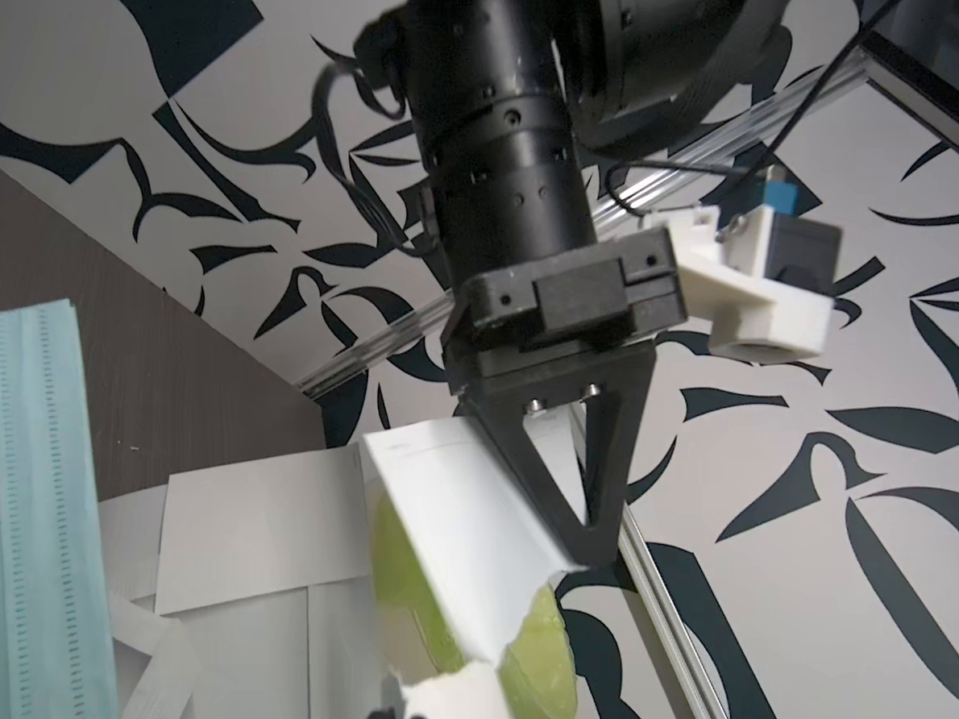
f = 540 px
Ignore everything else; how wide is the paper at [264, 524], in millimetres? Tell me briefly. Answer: 84 mm wide.
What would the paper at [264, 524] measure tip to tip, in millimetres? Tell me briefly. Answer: Best guess, 125 mm.
